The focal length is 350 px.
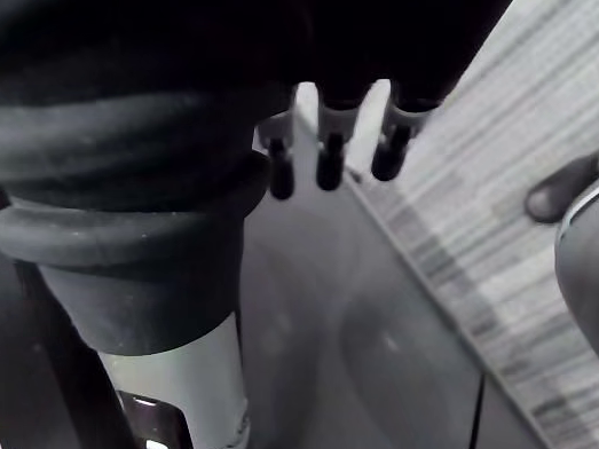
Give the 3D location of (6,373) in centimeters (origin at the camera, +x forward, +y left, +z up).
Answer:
(8.9, 7.5, -3.8)

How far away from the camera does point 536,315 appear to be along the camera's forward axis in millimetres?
516

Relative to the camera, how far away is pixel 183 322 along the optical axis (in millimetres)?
62

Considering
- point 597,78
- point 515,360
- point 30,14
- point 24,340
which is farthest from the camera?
point 515,360

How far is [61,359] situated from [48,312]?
0.049ft

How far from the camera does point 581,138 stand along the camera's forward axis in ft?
1.56

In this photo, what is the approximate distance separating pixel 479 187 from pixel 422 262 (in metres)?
0.16

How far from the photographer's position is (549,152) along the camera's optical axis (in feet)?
1.63

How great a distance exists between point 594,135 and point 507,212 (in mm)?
149

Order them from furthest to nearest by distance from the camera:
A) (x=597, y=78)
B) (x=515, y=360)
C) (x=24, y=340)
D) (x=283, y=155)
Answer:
(x=515, y=360), (x=597, y=78), (x=283, y=155), (x=24, y=340)

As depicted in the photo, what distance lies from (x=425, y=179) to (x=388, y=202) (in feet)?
0.25

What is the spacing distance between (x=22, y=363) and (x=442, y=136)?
0.60 m

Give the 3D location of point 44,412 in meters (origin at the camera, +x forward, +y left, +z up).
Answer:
(0.089, 0.065, -0.048)

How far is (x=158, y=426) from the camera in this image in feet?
0.23

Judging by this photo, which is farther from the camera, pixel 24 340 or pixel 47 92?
pixel 24 340

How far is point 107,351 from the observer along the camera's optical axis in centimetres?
6.3

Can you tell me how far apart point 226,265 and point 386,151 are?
0.11m

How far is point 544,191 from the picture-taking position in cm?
49.9

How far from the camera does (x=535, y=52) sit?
493mm

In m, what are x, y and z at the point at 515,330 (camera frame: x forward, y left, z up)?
(0.533, -0.339, -0.165)

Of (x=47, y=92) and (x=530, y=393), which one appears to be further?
(x=530, y=393)

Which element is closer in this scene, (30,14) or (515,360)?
(30,14)

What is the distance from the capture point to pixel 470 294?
0.57 m
